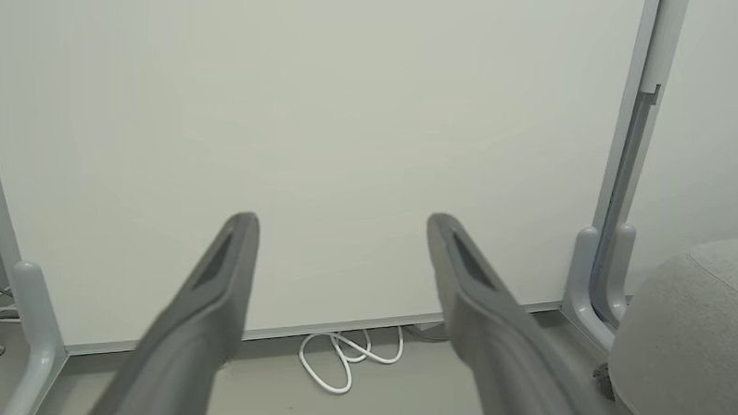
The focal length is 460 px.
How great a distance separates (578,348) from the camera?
873mm

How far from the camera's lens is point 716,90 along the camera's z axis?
0.759 meters

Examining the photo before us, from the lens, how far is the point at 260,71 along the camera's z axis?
2.043 ft

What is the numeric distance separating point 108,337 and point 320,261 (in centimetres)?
37.9

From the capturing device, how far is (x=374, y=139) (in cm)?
69.1

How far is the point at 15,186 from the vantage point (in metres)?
0.626

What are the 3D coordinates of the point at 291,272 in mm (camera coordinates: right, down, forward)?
(-129, 109, 762)

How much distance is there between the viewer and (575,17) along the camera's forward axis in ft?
2.196

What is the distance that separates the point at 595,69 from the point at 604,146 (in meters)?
0.137

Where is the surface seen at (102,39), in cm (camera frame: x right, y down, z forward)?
(-34.7, -22.0, 57.0)

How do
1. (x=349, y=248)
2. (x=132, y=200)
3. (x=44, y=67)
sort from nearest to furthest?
(x=44, y=67) → (x=132, y=200) → (x=349, y=248)

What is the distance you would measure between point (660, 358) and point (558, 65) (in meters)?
0.433

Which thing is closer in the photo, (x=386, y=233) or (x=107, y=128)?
(x=107, y=128)

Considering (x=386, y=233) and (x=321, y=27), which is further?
(x=386, y=233)

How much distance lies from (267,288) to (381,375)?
259mm

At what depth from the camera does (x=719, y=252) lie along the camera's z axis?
0.556 meters

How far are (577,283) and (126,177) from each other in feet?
2.663

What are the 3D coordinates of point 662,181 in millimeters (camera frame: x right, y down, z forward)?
(534, -48, 822)

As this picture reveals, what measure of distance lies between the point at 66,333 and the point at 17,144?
0.325 metres

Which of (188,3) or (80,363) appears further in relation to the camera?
(80,363)

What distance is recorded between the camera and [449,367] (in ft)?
2.741

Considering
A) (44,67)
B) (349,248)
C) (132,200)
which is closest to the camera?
(44,67)

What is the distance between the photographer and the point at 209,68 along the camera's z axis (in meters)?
0.609
